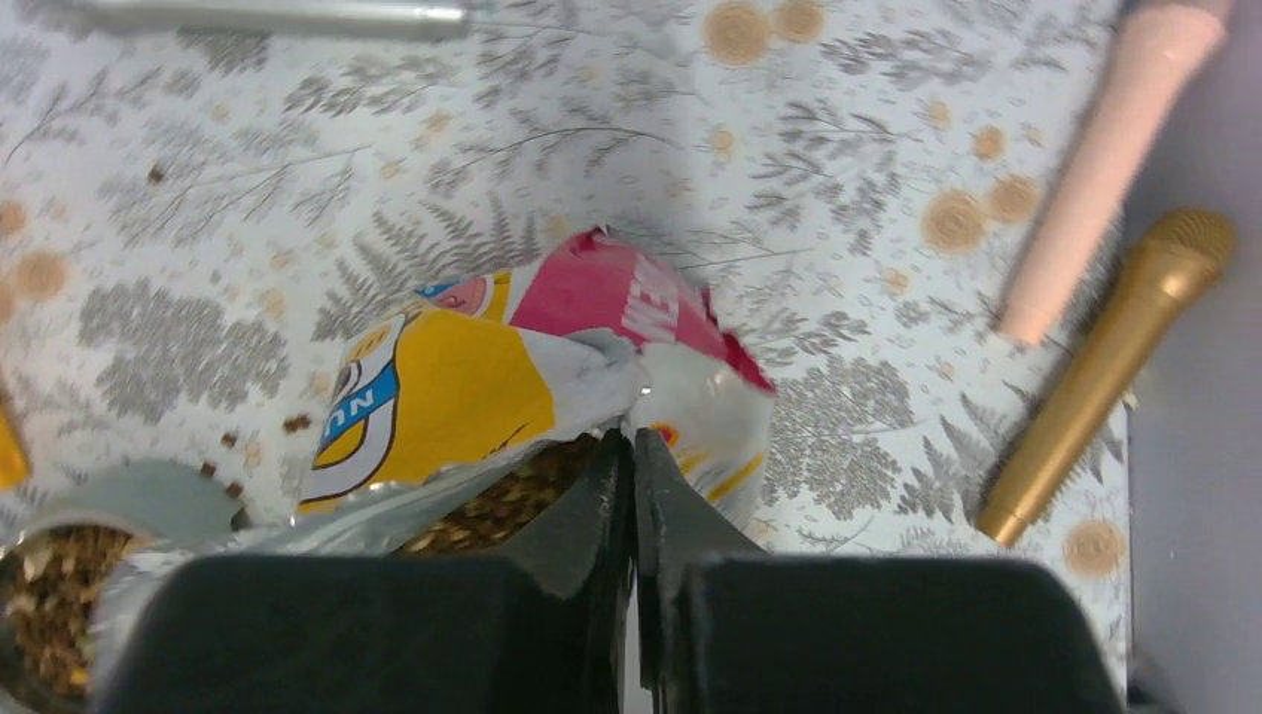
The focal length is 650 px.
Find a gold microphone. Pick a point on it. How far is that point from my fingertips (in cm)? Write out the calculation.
Where the fingertips would meet: at (633, 443), depth ≈ 14.9 cm
Gold microphone: at (1180, 253), depth ≈ 37.7 cm
Forward = object depth - fingertip depth = 37.7 - 14.9 = 22.8 cm
Right of the fingertips ≈ 32.3 cm
Down from the fingertips ≈ -8.4 cm
Straight-line distance = √(forward² + right² + down²) = √(22.8² + 32.3² + (-8.4)²) = 40.4 cm
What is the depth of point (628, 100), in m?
0.398
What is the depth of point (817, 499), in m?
0.420
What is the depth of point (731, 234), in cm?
40.6
